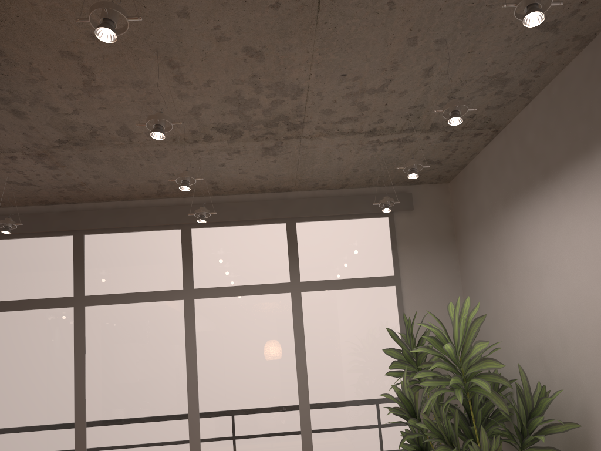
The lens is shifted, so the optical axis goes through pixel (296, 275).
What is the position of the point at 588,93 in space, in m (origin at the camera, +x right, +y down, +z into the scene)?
(1.66, -1.04, 2.95)

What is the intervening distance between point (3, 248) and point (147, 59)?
10.0 feet

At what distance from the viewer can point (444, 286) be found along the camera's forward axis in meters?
5.06

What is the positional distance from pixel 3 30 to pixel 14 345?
318 centimetres

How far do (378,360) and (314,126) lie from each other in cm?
231

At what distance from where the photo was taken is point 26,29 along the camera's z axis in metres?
2.45

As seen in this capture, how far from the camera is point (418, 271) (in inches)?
200

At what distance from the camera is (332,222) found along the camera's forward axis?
16.7ft

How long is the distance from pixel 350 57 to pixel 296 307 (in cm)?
257

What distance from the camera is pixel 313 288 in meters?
4.98

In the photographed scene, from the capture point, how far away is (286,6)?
7.96 feet

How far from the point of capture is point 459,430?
373 cm

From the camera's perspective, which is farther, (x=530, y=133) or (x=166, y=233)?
(x=166, y=233)

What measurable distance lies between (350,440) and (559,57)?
3460 mm

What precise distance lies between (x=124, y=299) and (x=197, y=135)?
191 centimetres

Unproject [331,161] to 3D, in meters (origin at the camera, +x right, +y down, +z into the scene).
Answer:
(0.30, -0.97, 4.42)

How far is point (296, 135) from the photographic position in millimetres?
3838

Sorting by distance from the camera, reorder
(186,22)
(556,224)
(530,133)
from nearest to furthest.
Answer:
(186,22) < (556,224) < (530,133)

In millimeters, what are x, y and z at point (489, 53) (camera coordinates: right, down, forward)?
(1093, -1263, 2940)

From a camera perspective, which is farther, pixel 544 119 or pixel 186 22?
pixel 544 119

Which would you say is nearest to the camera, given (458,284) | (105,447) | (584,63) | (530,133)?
(584,63)

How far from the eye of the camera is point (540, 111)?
3465 mm

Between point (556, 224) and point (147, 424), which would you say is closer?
point (556, 224)
